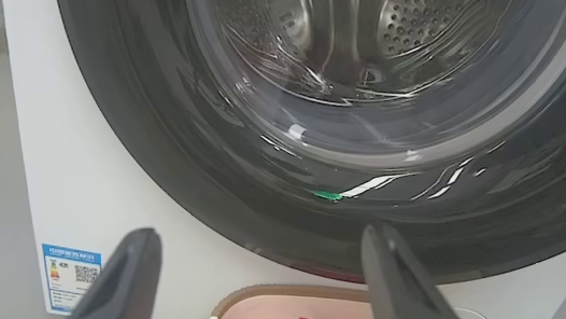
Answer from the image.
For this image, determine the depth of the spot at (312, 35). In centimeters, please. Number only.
47.4
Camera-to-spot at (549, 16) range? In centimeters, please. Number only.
42.2
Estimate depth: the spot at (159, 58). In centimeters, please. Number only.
42.9
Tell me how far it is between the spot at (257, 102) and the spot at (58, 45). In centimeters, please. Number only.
18.3
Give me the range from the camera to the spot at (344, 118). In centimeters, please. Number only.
50.0
